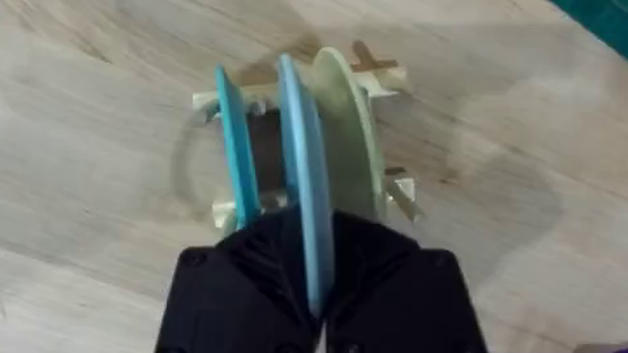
[request] What's the 3D distance the dish rack near 382,85 to point 626,97 (centimeters)?
[reply] 17.3 cm
[request] Distance of the dish rack near 382,85 from the lens (centimeters)?
[reply] 26.2 cm
[request] How much is the distance from point 48,327 to point 7,133 (centimeters)?
[reply] 13.3 cm
[request] In this picture, how far from the camera is point 48,327 (centimeters)?
[reply] 32.1 cm
[request] If you stretched a string from point 296,50 straight to point 151,9, how long would it be (centimeters)?
[reply] 8.7 cm
